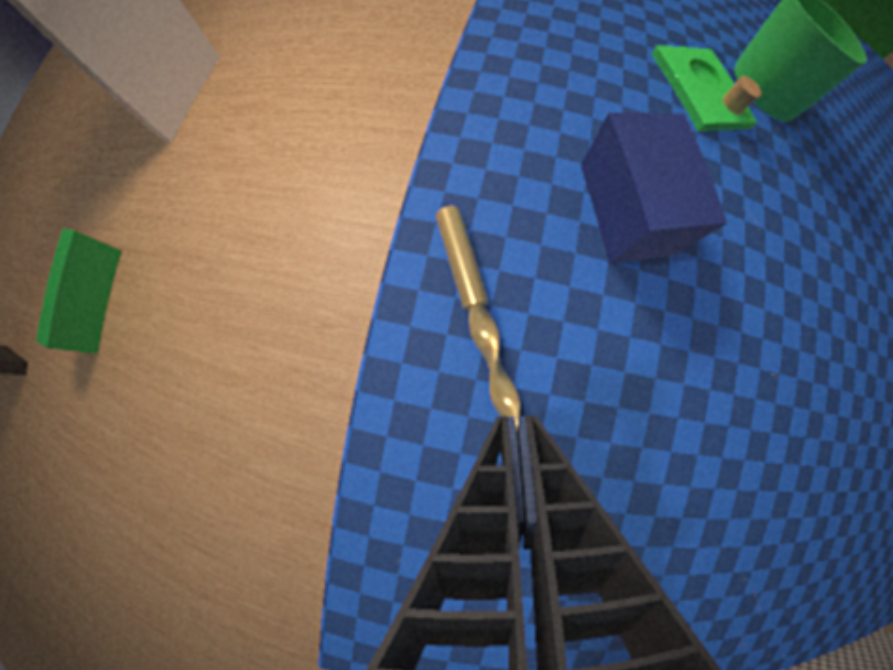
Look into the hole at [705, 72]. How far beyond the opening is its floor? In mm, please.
7 mm

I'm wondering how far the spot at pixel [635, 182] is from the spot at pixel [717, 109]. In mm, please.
143 mm

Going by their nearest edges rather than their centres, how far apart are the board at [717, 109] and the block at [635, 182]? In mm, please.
57 mm

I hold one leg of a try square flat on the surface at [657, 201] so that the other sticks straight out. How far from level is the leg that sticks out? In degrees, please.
90°

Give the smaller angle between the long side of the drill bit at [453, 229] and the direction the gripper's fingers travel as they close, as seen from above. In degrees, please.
74°

